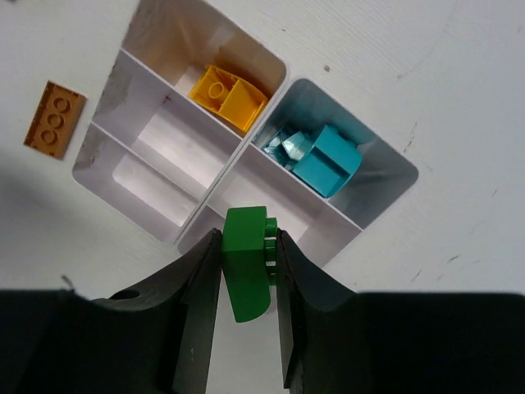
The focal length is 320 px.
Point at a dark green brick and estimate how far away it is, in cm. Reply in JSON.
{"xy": [244, 263], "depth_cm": 13.5}
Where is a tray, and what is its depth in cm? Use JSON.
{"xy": [86, 157], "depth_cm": 24.2}
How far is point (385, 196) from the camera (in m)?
0.210
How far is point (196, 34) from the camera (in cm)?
22.5
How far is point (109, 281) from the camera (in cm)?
31.7
